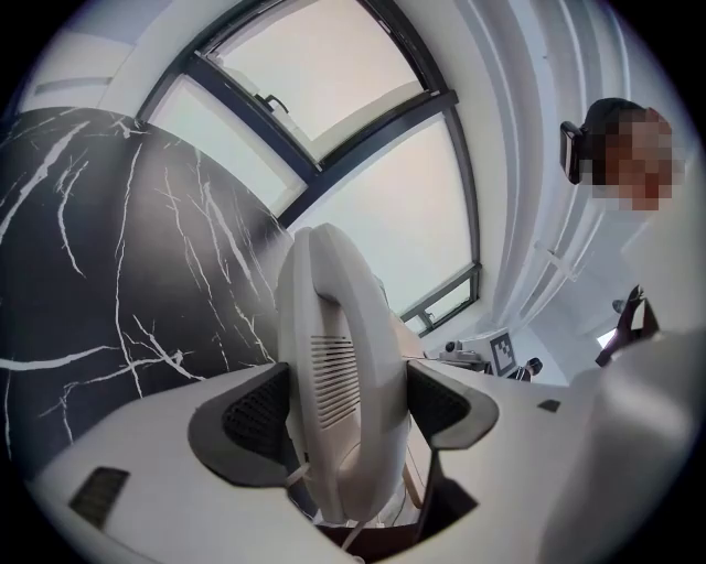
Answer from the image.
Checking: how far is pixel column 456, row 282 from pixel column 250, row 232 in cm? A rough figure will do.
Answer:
Around 194 cm.
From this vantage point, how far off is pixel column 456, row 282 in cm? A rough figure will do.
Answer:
Around 167 cm.
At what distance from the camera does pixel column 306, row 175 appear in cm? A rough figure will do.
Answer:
Around 70 cm.
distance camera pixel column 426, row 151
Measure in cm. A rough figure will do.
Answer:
Around 80 cm.
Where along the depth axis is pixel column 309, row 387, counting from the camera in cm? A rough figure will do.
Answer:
Around 10 cm.
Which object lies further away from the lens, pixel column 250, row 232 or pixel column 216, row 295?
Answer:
Pixel column 250, row 232.
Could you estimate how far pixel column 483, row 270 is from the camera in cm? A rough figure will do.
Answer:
Around 164 cm.
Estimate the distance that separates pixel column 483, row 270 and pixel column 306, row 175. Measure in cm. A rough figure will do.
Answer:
Around 202 cm.
